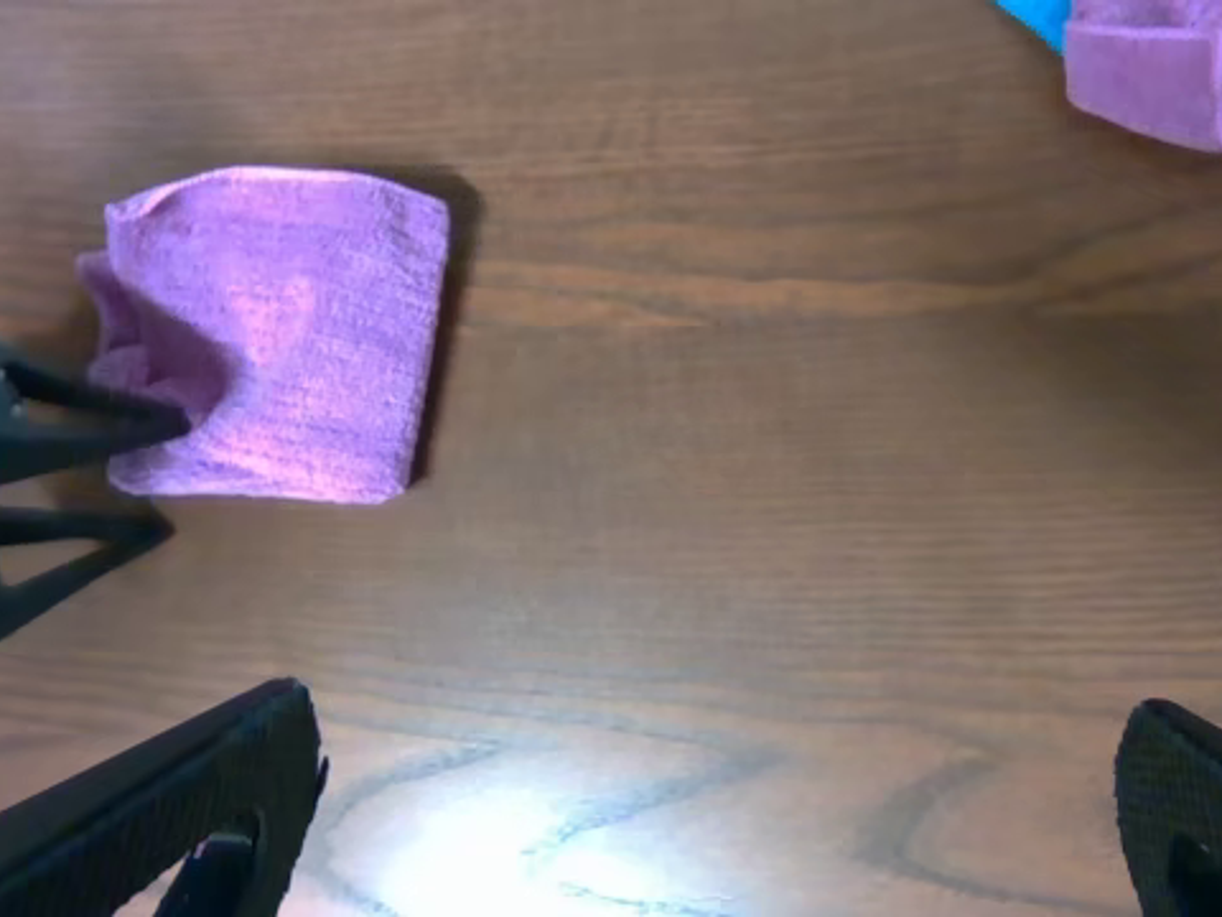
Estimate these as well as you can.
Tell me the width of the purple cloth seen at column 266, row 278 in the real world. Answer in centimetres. 15.3 cm
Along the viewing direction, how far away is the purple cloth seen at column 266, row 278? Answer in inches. 14.3 in
